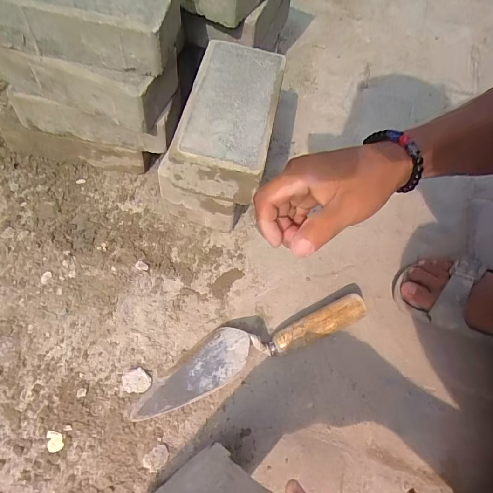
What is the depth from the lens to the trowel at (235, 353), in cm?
46.3
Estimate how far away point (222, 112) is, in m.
0.43
